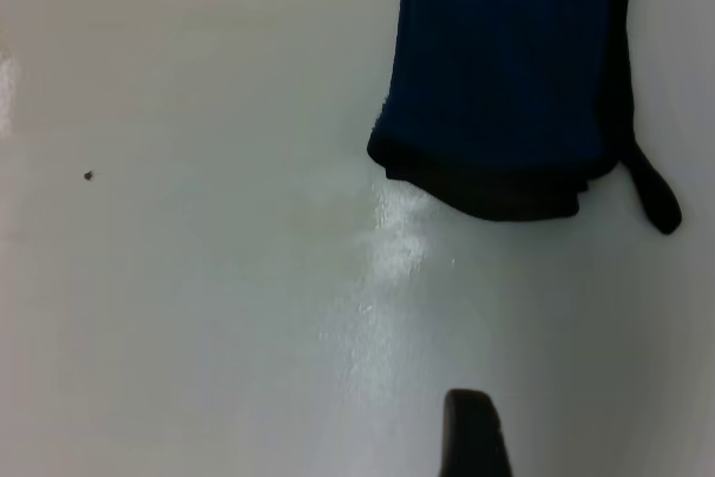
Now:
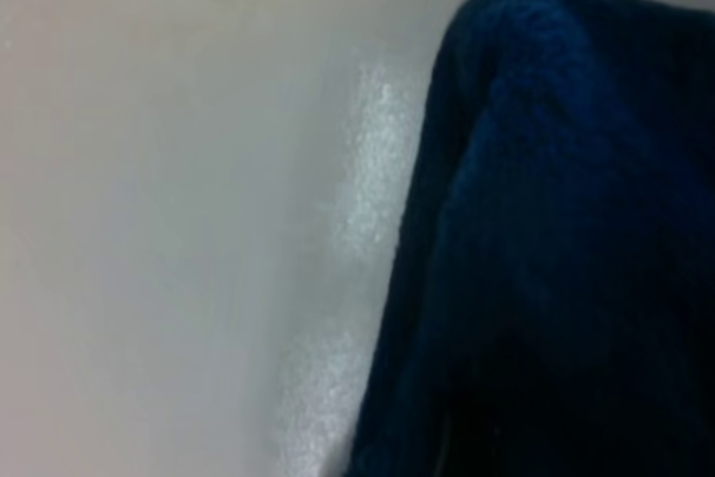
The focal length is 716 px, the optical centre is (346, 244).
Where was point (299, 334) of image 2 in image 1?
[357, 60]
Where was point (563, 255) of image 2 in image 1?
[456, 1]
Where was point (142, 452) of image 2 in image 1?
[293, 122]
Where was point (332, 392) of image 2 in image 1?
[373, 84]
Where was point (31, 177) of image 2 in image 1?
[248, 5]
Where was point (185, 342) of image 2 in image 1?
[311, 69]
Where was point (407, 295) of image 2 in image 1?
[400, 31]
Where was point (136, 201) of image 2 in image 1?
[290, 10]
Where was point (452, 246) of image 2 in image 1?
[415, 4]
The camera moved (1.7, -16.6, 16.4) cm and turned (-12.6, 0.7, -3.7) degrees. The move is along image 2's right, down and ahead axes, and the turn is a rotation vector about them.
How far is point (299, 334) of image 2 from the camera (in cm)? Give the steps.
Match in image 1: (357, 60)
Lens distortion: small
With the camera's turn undone = (357, 60) rotated by (12.6, -0.7, 3.7) degrees = (367, -120)
Parallax in y = -120 − 334 = -454 px
Pixels from centre = -120 − 244 = -364 px
Depth = (focal length × move down − pixels from centre × move ahead) ÷ parallax = (716 × (-16.6) − (-364) × 16.4) ÷ (-454) = (-11885.6 − (-5969.6)) ÷ (-454) = -5916 ÷ (-454) = 13.0 cm
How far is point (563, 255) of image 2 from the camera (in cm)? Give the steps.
Match in image 1: (456, 1)
Lens distortion: small
With the camera's turn undone = (456, 1) rotated by (12.6, -0.7, 3.7) degrees = (481, -183)
Parallax in y = -183 − 255 = -438 px
Pixels from centre = -183 − 244 = -427 px
Depth = (focal length × move down − pixels from centre × move ahead) ÷ parallax = (716 × (-16.6) − (-427) × 16.4) ÷ (-438) = (-11885.6 − (-7002.8)) ÷ (-438) = -4882.8 ÷ (-438) = 11.1 cm
